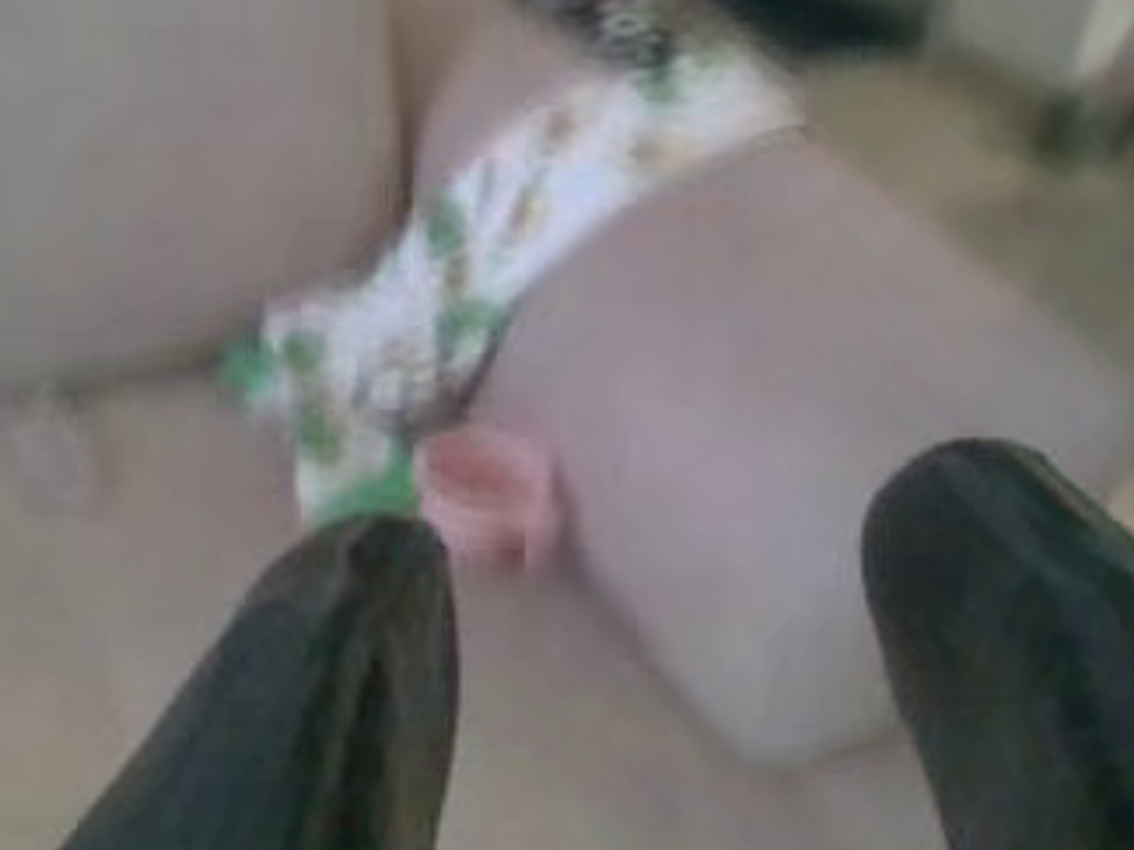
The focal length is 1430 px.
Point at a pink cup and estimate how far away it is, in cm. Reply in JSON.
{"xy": [481, 477], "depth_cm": 79.6}
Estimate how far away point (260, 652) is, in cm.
7.7
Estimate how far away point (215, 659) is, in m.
0.078
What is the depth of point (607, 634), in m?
0.753
